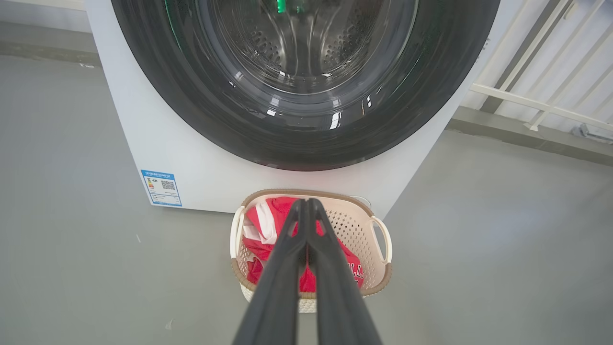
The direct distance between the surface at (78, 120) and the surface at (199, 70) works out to 0.797 meters.
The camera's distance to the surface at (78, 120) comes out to 0.793 meters.
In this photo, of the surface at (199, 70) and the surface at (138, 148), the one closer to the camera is the surface at (199, 70).
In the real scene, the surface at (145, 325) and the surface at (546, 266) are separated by 1.153 meters, point to point.
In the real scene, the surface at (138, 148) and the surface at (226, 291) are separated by 0.353 meters, point to point.
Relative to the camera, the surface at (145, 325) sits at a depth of 0.429 meters.
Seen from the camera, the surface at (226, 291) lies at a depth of 0.505 meters.
